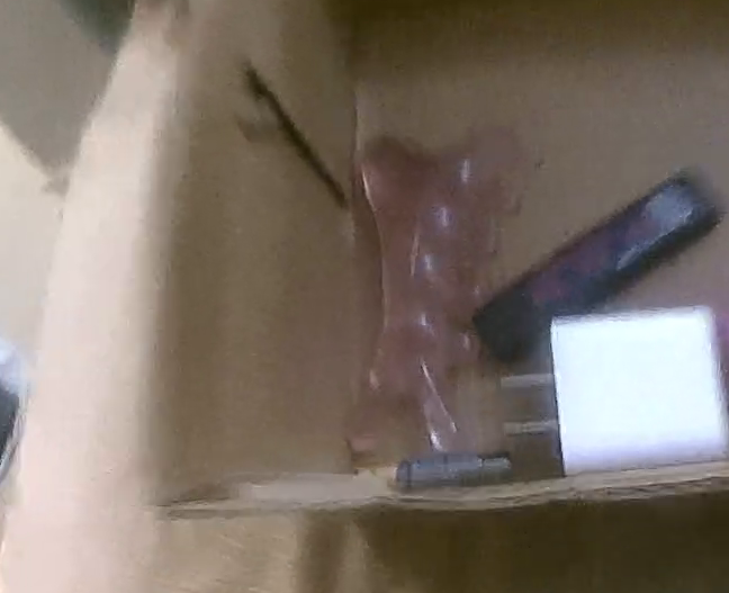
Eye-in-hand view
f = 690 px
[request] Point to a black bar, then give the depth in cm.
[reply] x=602, y=259, 18.2 centimetres
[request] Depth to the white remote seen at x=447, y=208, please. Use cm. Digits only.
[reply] white remote not visible
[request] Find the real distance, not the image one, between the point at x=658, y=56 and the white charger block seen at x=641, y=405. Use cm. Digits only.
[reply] 12.8
